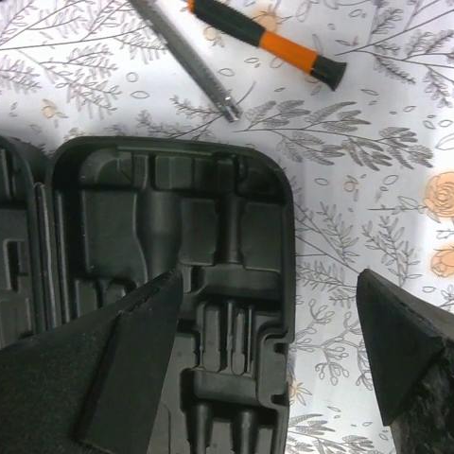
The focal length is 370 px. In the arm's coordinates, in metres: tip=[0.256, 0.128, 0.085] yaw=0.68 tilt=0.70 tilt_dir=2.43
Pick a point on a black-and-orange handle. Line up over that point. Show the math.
Black-and-orange handle: at (215, 13)
Going straight down, the gripper lands at: (284, 248)
Gap right in the image ≈ -0.040 m
Gap up in the image ≈ 0.125 m
Image right, in the arm's axes = (cos(yaw), sin(yaw)) = (cos(0.68), sin(0.68)) = (0.778, 0.629)
Image up, in the arm's axes = (-sin(yaw), cos(yaw)) = (-0.629, 0.778)
Move = gap right × image right + gap up × image up = -0.040 × (0.778, 0.629) + 0.125 × (-0.629, 0.778) = (-0.110, 0.072) m
New position = tip + move = (0.256, 0.128) + (-0.110, 0.072) = (0.146, 0.200) m
Distance to move = √((-0.110)² + 0.072²) = 0.131 m
Lined up to begin with (within 0.02 m)? 0.131 ≥ 0.02, so no
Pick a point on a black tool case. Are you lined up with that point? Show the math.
Black tool case: at (70, 229)
Going straight down, the gripper lands at: (284, 248)
Gap right in the image ≈ -0.131 m
Gap up in the image ≈ 0.006 m
Image right, in the arm's axes = (cos(yaw), sin(yaw)) = (cos(0.68), sin(0.68)) = (0.778, 0.629)
Image up, in the arm's axes = (-sin(yaw), cos(yaw)) = (-0.629, 0.778)
Move = gap right × image right + gap up × image up = -0.131 × (0.778, 0.629) + 0.006 × (-0.629, 0.778) = (-0.106, -0.078) m
New position = tip + move = (0.256, 0.128) + (-0.106, -0.078) = (0.150, 0.050) m
Distance to move = √((-0.106)² + (-0.078)²) = 0.132 m
Lined up (within 0.02 m)? 0.132 ≥ 0.02, so no
